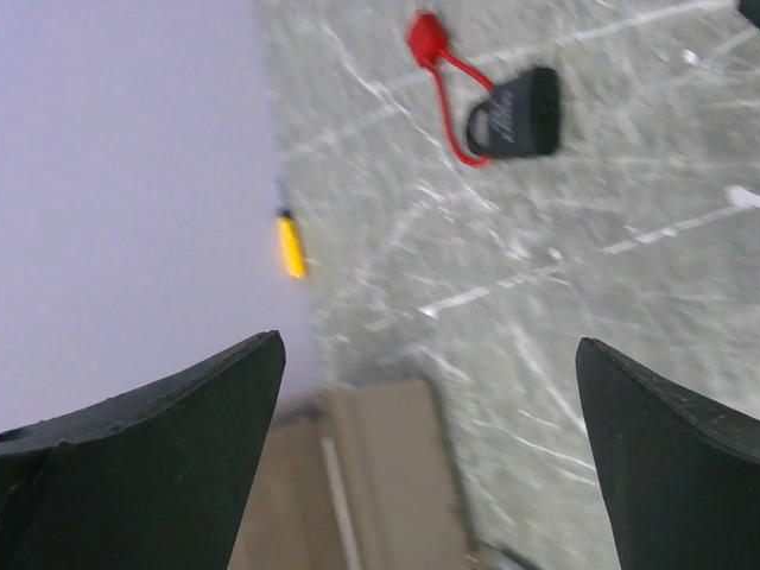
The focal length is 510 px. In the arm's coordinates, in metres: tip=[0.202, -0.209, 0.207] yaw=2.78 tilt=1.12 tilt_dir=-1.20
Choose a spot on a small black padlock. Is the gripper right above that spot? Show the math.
Small black padlock: at (519, 135)
Where the gripper would land: (743, 290)
Error right in the picture ≈ -0.134 m
Error up in the picture ≈ 0.088 m
Picture right, in the arm's axes = (cos(yaw), sin(yaw)) = (cos(2.78), sin(2.78)) = (-0.935, 0.354)
Picture up, in the arm's axes = (-sin(yaw), cos(yaw)) = (-0.354, -0.935)
Move = error right * picture right + error up * picture up = -0.134 * (-0.935, 0.354) + 0.088 * (-0.354, -0.935) = (0.094, -0.130) m
Goal = tip + move = (0.202, -0.209) + (0.094, -0.130) = (0.296, -0.339) m
Length of the move = sqrt(0.094^2 + (-0.130)^2) = 0.160 m
Lined up (within 0.02 m)? 0.160 >= 0.02, so no
